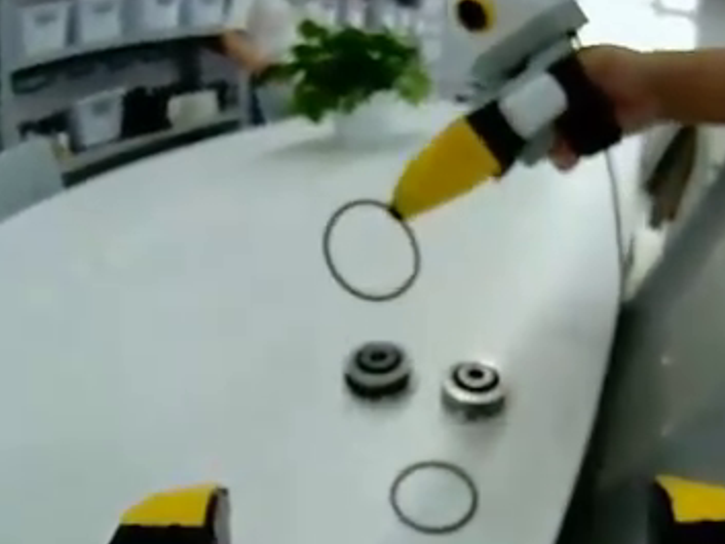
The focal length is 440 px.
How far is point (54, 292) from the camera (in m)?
0.372
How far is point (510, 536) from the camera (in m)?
0.185
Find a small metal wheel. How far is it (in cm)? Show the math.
Location: (376, 372)
Opposite edges: (346, 370), (411, 370)
Span in pixels = 411 - 346 = 65 px
True span ~ 4.1 cm
Depth = focal length * true span / span in pixels = 440 * 4.1 / 65 = 27.8 cm
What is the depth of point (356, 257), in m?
0.444
